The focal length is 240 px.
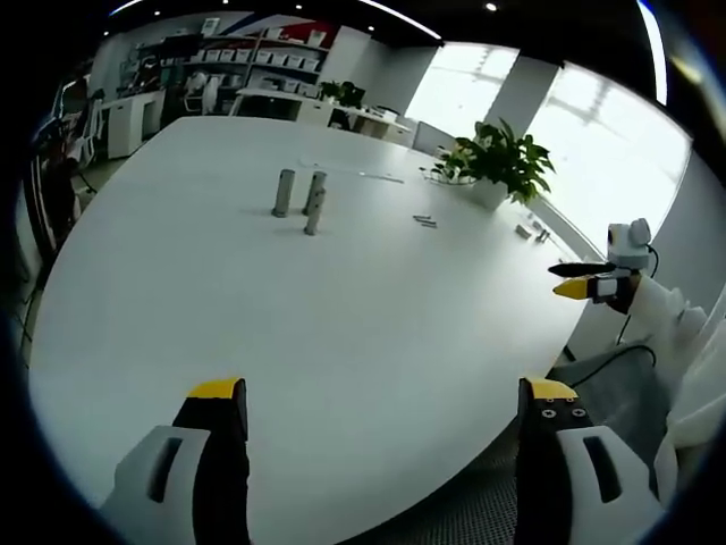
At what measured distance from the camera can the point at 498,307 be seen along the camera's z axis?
35.2 centimetres

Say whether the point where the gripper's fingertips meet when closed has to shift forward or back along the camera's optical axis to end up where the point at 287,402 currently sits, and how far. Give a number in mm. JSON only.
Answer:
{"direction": "forward", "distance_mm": 33}

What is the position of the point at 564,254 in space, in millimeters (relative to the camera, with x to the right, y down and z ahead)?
(1029, -120, 1033)

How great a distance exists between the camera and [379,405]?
17.5cm

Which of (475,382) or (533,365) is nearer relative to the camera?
(475,382)

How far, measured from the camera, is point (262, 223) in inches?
11.10

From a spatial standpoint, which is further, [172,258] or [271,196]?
[271,196]

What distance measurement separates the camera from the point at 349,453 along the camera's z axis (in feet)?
0.45

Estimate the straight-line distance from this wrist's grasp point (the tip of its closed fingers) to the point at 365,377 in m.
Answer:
0.08

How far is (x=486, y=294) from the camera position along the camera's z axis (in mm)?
364

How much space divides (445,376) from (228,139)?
2.323 feet

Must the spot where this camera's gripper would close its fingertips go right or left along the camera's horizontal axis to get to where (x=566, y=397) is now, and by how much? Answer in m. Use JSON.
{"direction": "right", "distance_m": 0.079}

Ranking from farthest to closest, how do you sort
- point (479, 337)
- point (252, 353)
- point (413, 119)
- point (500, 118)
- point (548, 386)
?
point (413, 119), point (500, 118), point (479, 337), point (252, 353), point (548, 386)

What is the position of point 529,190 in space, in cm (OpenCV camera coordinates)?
(57.6, -33.0, 74.3)

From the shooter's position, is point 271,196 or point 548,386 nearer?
point 548,386

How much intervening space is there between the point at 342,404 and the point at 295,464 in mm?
62

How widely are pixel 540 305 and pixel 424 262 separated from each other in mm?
298

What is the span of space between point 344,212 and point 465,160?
0.65 meters

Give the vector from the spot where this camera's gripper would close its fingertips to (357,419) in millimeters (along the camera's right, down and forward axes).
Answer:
(-19, 50, 44)

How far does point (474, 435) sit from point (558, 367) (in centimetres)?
23.1

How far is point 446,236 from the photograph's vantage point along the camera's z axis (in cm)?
46.5

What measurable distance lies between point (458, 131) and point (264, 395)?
3588 millimetres

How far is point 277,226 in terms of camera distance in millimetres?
289

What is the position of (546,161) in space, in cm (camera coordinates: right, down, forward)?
(60.7, -41.5, 63.7)

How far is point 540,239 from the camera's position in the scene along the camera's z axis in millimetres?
895

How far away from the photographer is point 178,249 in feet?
0.64

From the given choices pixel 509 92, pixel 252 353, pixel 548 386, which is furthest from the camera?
pixel 509 92
